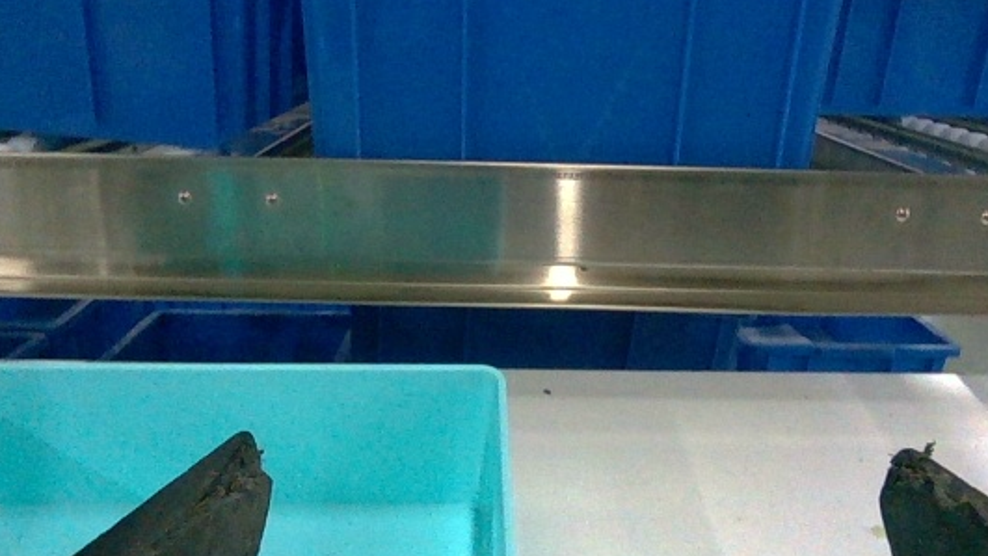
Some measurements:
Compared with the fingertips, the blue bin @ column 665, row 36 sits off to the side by 7.6 centimeters right.
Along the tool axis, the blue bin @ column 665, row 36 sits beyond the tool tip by 39.7 centimeters.
